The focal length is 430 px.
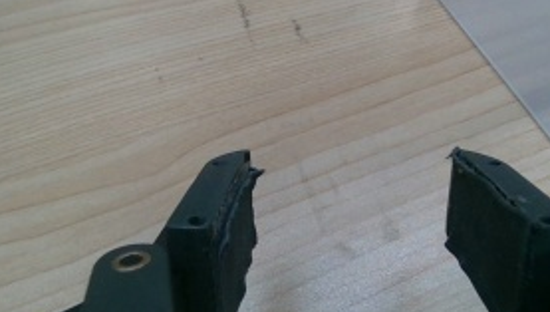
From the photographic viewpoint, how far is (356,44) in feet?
0.608

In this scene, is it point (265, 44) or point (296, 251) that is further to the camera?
point (265, 44)

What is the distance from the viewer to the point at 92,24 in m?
0.210

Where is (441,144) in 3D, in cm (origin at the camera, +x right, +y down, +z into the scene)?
(6.2, -0.4, 15.6)

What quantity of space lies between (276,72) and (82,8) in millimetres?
107

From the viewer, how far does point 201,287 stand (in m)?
0.073

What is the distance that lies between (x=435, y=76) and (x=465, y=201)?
0.313 ft

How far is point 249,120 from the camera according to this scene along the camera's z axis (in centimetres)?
17.1

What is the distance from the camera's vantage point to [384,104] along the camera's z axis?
16.8 cm

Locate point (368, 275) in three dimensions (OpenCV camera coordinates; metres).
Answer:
(0.030, 0.038, 0.135)

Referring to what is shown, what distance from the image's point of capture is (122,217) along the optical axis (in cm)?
15.6

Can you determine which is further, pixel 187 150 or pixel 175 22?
pixel 175 22

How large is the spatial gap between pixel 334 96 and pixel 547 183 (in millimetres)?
84

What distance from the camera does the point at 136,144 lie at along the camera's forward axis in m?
0.172

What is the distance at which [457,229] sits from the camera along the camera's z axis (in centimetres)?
9.5

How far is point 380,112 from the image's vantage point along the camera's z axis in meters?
0.166

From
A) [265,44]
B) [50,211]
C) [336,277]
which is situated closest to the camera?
[336,277]

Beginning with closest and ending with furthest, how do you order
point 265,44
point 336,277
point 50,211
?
point 336,277, point 50,211, point 265,44

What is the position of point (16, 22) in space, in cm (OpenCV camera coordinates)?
(-12.4, -6.4, 21.7)

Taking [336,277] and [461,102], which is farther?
[461,102]

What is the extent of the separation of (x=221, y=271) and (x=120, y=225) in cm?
9.2

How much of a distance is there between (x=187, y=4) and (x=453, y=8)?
12.4cm

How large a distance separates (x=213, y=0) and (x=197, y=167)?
92mm
